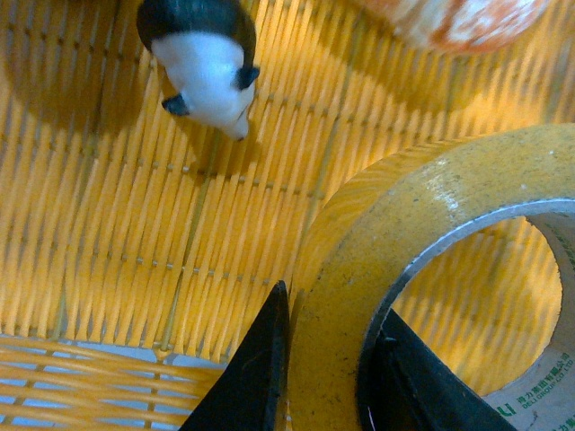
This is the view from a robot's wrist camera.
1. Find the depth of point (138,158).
about 141 mm
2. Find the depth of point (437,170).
about 71 mm
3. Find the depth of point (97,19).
about 132 mm
